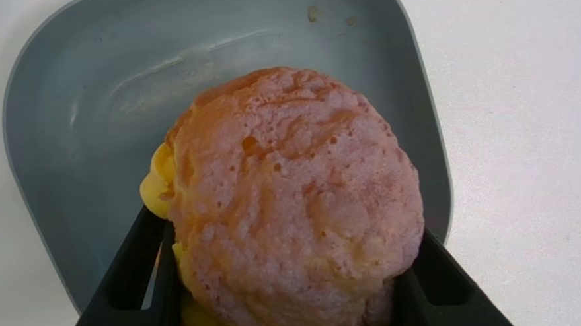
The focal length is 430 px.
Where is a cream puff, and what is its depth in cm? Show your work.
Position in the image: (302, 171)
Edge pixels: (173, 253), (421, 195)
Size in pixels = sqrt((421 - 173)^2 + (253 - 195)^2) = 255 px
True size ≈ 5.7 cm
Distance = focal length * true size / size in pixels = 430 * 5.7 / 255 = 9.6 cm
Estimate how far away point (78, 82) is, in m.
0.146
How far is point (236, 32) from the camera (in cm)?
15.1
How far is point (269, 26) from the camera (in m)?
0.151
